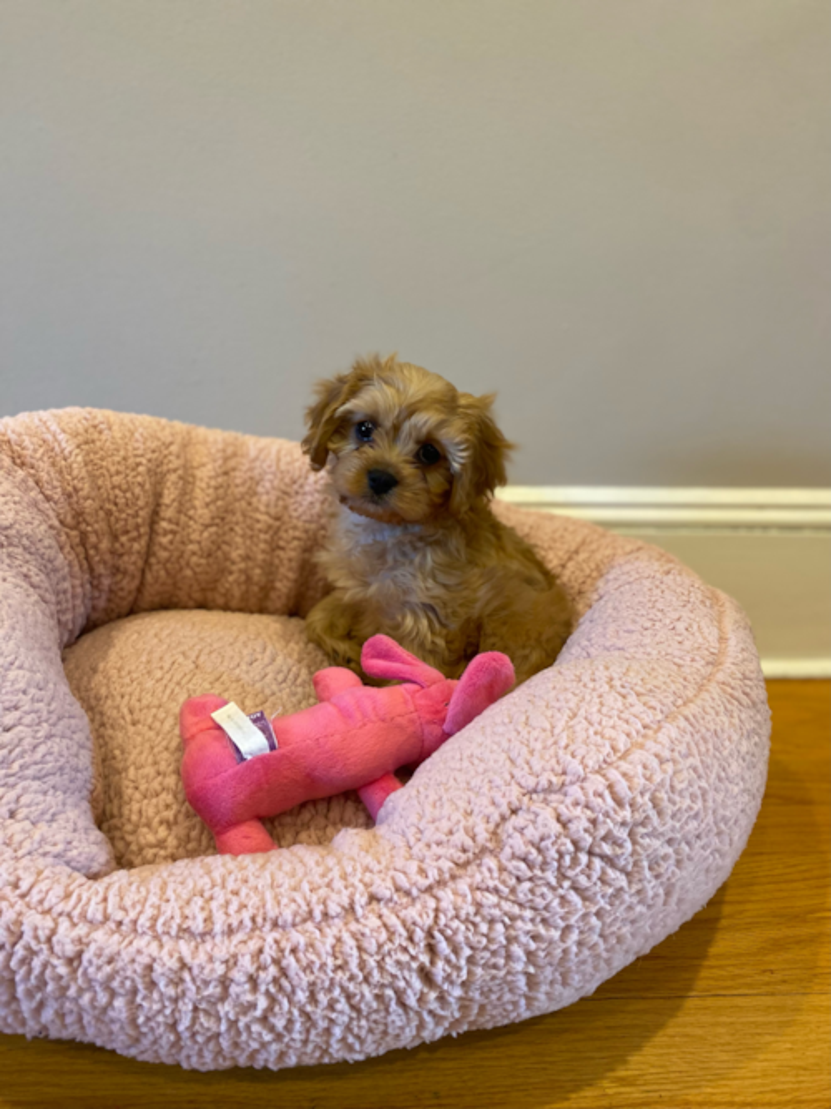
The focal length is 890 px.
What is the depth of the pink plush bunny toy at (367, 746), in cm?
46.1
